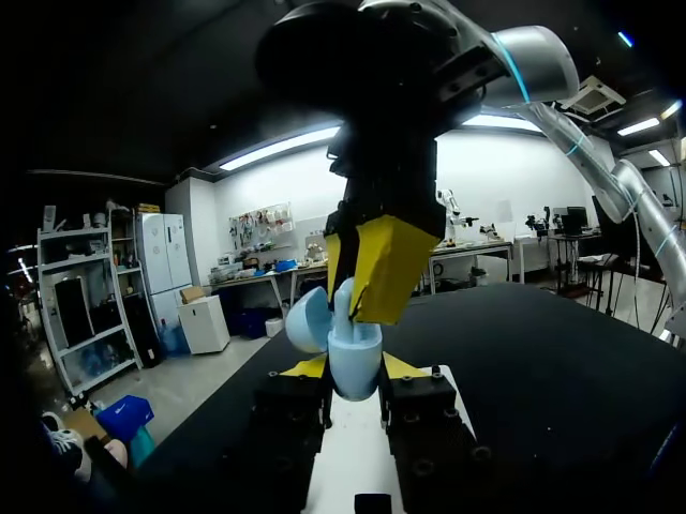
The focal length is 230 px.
Quick one: depth of the pale blue earbud case at (352, 356)?
(A) 0.34 meters
(B) 0.17 meters
(C) 0.09 meters
(C) 0.09 meters
Guess how far the spot at (207, 375) is from the lens.
(A) 3.18 meters
(B) 0.42 meters
(C) 0.82 meters
(D) 1.61 meters
(D) 1.61 meters
What's the camera depth reading for the spot at (277, 152)?
(A) 2.98 meters
(B) 4.68 meters
(A) 2.98 meters
Find the depth of the spot at (406, 380).
(A) 0.14 meters
(B) 0.45 meters
(C) 0.25 meters
(D) 0.08 meters
(D) 0.08 meters
How far off is the spot at (515, 392) from whoever took this picture?
(A) 0.35 meters
(B) 1.33 meters
(C) 0.18 meters
(D) 0.68 meters
(C) 0.18 meters
When you look at this picture and think about how far things are from the camera, which would you say is nearer, the spot at (221, 215) or the spot at (498, 212)?
(A) the spot at (221, 215)
(B) the spot at (498, 212)
(B) the spot at (498, 212)
